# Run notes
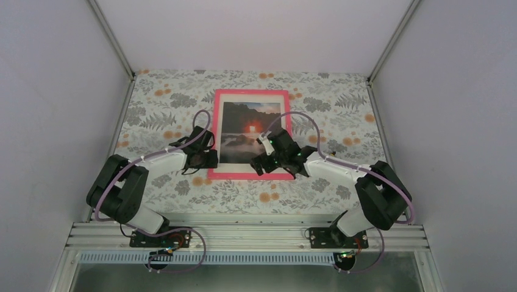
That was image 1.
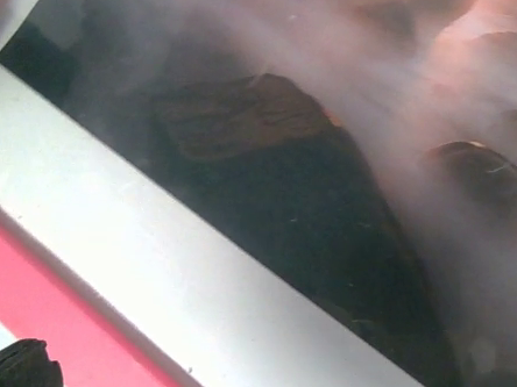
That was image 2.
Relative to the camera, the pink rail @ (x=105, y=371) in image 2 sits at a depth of 16.1cm.
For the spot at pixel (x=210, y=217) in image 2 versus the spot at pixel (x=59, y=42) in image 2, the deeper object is the spot at pixel (x=59, y=42) in image 2.
